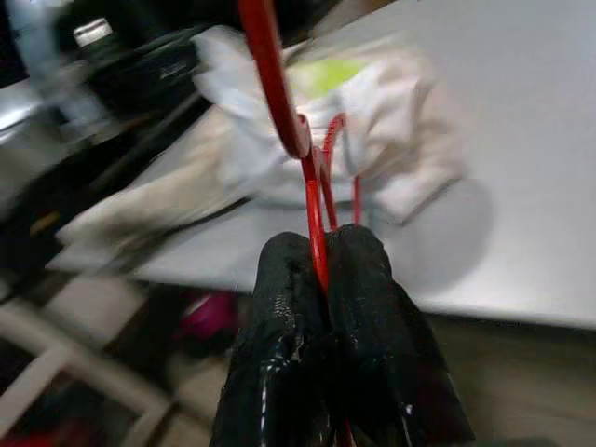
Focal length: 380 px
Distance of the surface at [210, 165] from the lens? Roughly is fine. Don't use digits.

Three hundred ninety millimetres.

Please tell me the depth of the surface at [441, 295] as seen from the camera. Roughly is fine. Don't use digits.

One hundred ninety-three millimetres.

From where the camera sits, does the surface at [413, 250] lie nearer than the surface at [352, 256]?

No.

